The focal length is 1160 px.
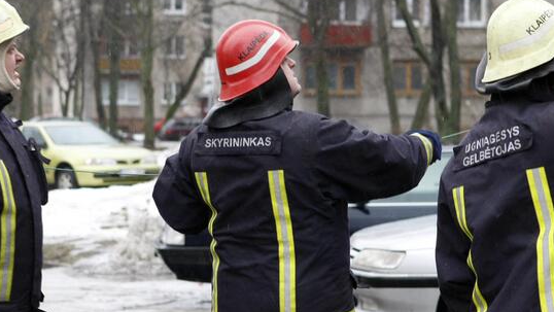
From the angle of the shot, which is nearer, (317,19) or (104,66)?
(317,19)

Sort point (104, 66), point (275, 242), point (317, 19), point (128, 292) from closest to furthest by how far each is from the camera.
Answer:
1. point (275, 242)
2. point (128, 292)
3. point (317, 19)
4. point (104, 66)

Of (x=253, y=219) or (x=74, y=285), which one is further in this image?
(x=74, y=285)

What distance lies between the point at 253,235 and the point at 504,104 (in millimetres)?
967

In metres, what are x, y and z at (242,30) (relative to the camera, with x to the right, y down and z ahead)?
(-0.12, -0.43, 4.01)

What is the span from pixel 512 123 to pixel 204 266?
6.65 meters

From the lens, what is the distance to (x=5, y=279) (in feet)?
12.5

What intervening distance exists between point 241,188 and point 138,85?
2783 inches

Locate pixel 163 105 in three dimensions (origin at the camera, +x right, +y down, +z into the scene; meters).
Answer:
(-7.03, -3.12, 72.11)

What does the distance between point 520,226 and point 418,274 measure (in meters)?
4.51

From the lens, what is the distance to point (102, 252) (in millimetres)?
14107

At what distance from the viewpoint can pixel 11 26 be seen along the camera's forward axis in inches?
157

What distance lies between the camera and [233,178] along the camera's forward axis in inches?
152

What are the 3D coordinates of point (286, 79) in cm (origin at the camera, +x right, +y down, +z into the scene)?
(3, -26, 396)

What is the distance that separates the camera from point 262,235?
3814 mm

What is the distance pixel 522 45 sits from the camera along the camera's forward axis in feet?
10.8

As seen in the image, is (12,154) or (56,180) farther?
(56,180)

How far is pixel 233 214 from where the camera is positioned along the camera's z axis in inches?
152

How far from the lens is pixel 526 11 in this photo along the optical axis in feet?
10.9

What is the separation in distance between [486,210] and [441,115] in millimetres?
21371

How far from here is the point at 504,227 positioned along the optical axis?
10.6 feet

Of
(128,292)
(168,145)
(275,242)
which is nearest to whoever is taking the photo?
(275,242)

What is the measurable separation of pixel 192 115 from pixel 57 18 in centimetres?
2067
